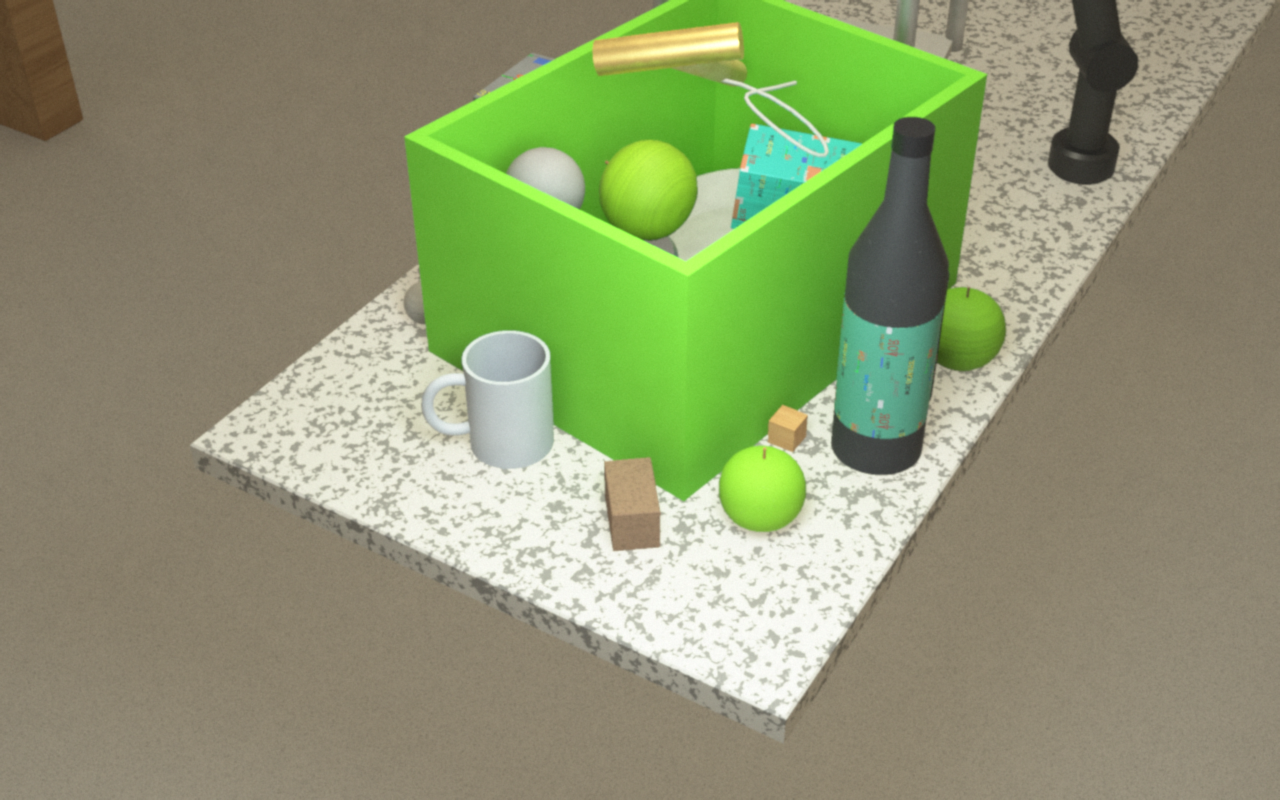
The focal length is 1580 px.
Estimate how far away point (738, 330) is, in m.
1.22
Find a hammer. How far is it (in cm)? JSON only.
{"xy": [676, 53], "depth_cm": 116.9}
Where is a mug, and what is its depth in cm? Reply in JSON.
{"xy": [501, 408], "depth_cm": 125.7}
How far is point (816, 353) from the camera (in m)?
1.33
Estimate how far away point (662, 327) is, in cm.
117.6
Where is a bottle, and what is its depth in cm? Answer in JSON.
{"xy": [891, 317], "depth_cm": 118.9}
